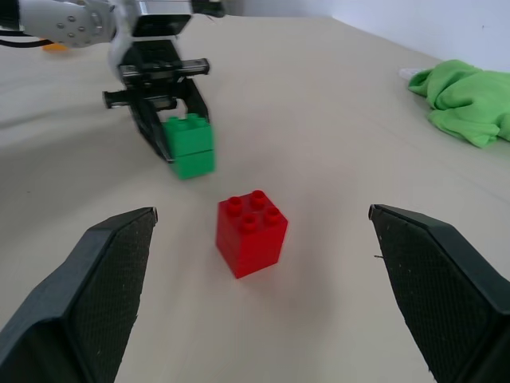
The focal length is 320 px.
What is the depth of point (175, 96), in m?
0.301
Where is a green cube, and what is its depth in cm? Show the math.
Position in the image: (188, 135)
Edge pixels: (167, 139), (211, 129)
Apparent size = sqrt((211 - 167)^2 + (139 - 129)^2) = 45 px
Actual size ≈ 3.5 cm
Distance from the camera = focal length * actual size / apparent size = 320 * 3.5 / 45 = 24.9 cm
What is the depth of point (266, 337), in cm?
16.7
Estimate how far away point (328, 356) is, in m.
0.162
